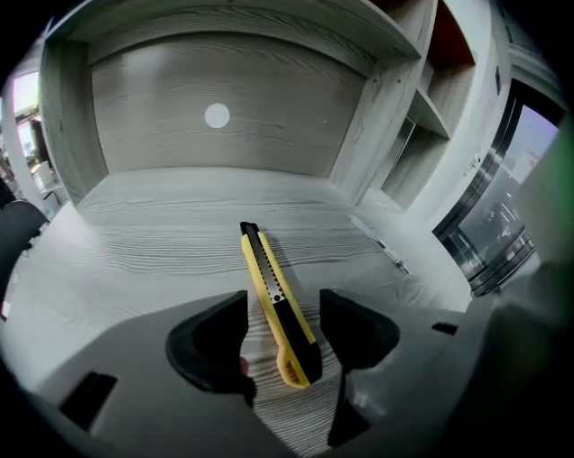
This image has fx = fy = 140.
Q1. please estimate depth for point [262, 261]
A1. It's about 12.9 centimetres away.

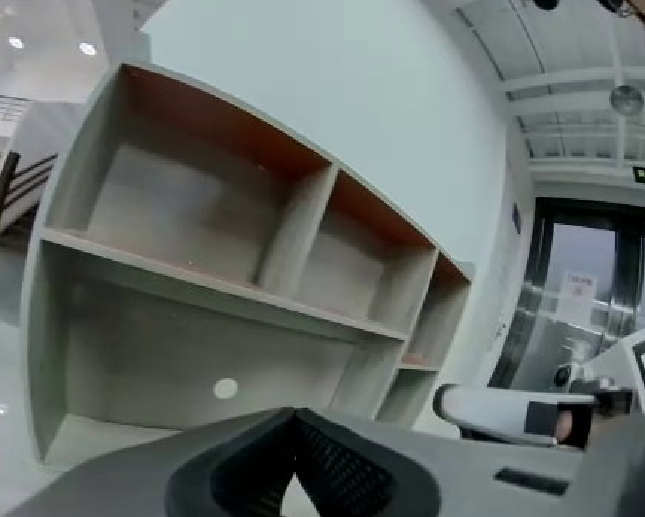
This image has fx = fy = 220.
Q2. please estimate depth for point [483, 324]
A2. It's about 118.4 centimetres away.

